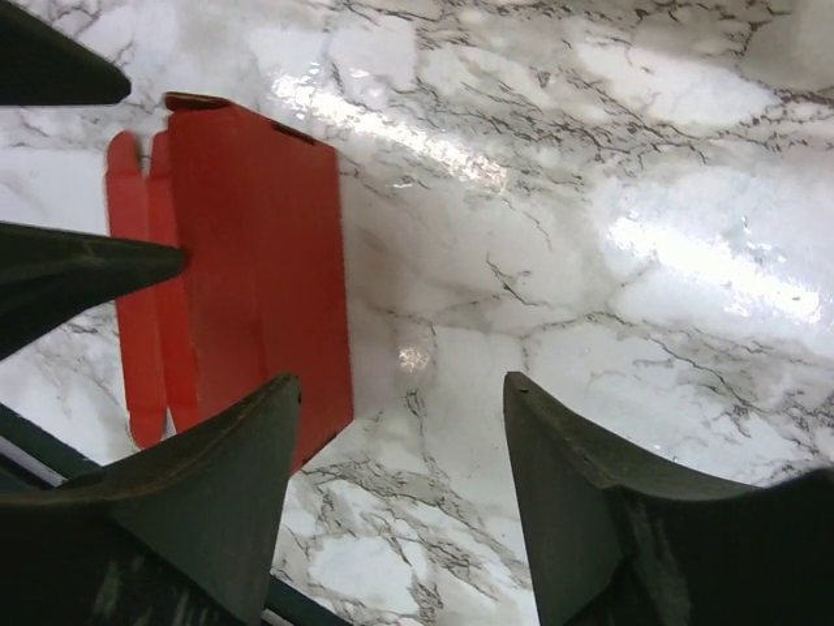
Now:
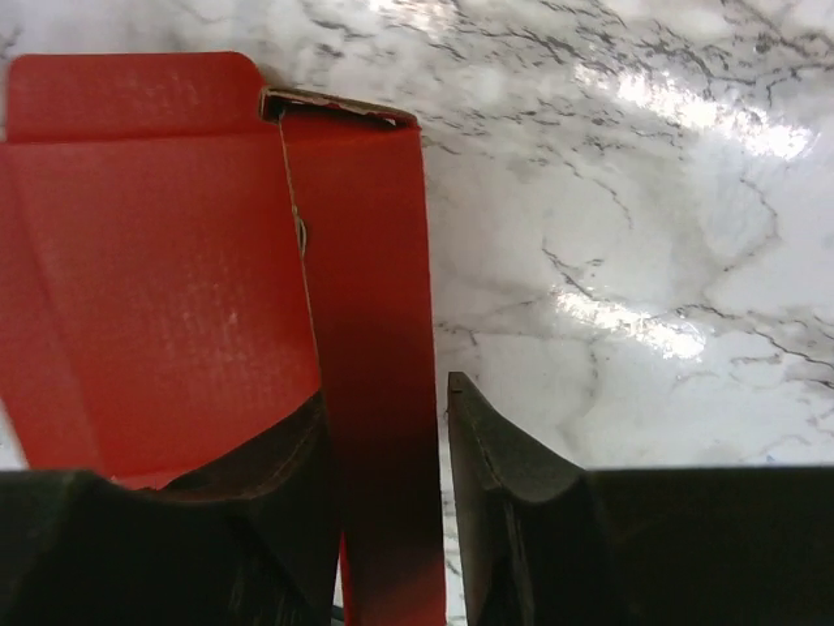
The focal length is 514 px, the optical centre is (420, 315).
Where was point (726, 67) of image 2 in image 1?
[609, 141]
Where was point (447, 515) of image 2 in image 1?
[401, 490]
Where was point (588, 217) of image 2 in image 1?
[519, 238]
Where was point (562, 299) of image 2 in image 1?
[501, 301]
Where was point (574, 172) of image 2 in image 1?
[509, 206]
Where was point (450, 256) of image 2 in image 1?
[420, 262]
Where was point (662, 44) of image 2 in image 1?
[566, 125]
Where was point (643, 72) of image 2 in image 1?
[554, 141]
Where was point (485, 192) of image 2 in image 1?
[447, 216]
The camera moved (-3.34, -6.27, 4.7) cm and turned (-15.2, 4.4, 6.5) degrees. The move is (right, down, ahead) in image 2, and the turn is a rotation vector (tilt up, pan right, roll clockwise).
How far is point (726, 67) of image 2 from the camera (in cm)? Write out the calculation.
In image 1: (609, 141)
Lens distortion: small
Without the rotation = (609, 141) rotated by (15.2, -4.4, -6.5) degrees = (557, -45)
Disparity in x = 557 - 726 = -169 px
Pixels from centre = 557 - 420 = 137 px
Depth = (focal length · move right - pixels from centre · move ahead) / disparity = (514 · (-3.34) - 137 · 4.7) / (-169) = (-1716.76 - 643.9) / (-169) = -2360.66 / (-169) = 14.0 cm
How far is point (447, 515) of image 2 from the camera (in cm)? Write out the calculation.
In image 1: (401, 490)
Lens distortion: small
Without the rotation = (401, 490) rotated by (15.2, -4.4, -6.5) degrees = (375, 351)
Disparity in y = 351 - 515 = -164 px
Pixels from centre = 351 - 315 = 36 px
Depth = (focal length · move down - pixels from centre · move ahead) / disparity = (514 · (-6.27) - 36 · 4.7) / (-164) = (-3222.78 - 169.2) / (-164) = -3391.98 / (-164) = 20.7 cm
